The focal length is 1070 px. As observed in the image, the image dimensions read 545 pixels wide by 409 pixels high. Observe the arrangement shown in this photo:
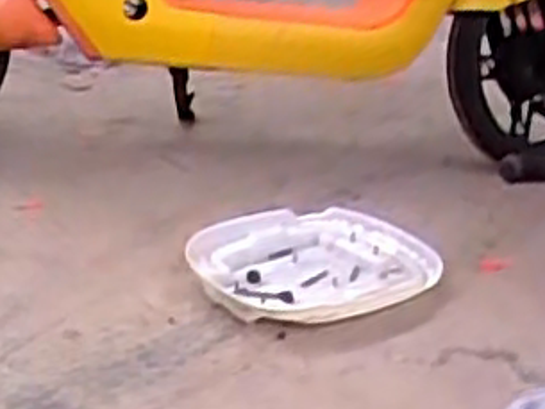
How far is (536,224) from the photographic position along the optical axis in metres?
1.79

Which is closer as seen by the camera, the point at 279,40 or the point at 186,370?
the point at 186,370

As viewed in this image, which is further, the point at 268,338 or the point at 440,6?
the point at 440,6

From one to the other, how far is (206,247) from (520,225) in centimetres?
56.7

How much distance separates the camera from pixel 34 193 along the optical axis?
5.590ft

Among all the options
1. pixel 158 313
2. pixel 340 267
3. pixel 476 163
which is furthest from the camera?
pixel 476 163

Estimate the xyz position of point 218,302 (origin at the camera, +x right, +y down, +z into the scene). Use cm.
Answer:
(-7.3, 13.3, 144.5)

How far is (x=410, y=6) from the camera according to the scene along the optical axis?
1846 millimetres

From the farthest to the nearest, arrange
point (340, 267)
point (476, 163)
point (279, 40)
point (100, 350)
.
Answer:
point (476, 163)
point (279, 40)
point (340, 267)
point (100, 350)

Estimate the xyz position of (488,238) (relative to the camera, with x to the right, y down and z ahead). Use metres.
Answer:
(0.339, 0.054, 1.719)

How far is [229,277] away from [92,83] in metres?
0.98

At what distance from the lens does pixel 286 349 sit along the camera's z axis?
1.35 metres

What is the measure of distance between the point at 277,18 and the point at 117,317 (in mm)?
708

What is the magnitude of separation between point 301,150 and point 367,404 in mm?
812

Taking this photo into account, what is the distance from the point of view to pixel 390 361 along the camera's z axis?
1352 millimetres

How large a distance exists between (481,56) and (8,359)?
107.6 centimetres

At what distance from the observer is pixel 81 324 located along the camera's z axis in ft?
4.44

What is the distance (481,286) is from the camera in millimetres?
1575

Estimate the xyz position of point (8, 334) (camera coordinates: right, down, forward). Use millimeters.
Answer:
(-330, 163, 1309)

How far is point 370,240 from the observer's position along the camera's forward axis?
64.54 inches

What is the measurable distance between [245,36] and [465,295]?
591 millimetres

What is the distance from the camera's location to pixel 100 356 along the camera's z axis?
128.1 cm
